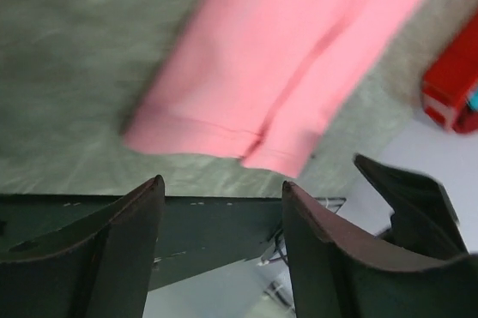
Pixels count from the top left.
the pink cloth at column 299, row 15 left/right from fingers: 4.7 cm to the right
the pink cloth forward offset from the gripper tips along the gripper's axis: 13.2 cm
